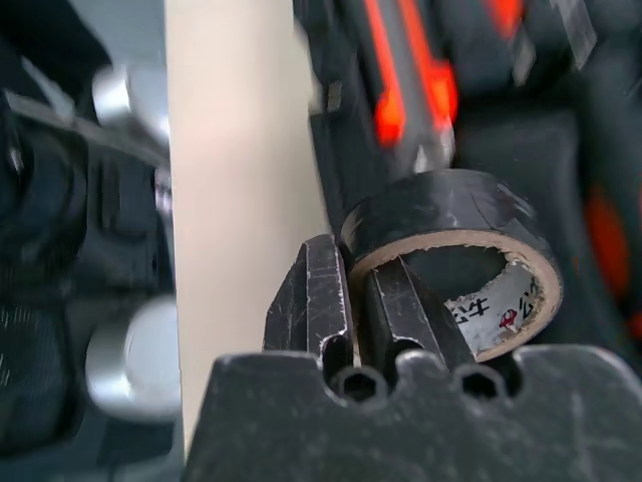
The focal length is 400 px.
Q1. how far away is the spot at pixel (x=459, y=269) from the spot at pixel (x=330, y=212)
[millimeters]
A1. 46

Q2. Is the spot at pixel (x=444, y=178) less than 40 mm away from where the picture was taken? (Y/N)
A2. N

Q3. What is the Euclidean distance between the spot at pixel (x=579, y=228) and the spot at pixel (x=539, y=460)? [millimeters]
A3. 100

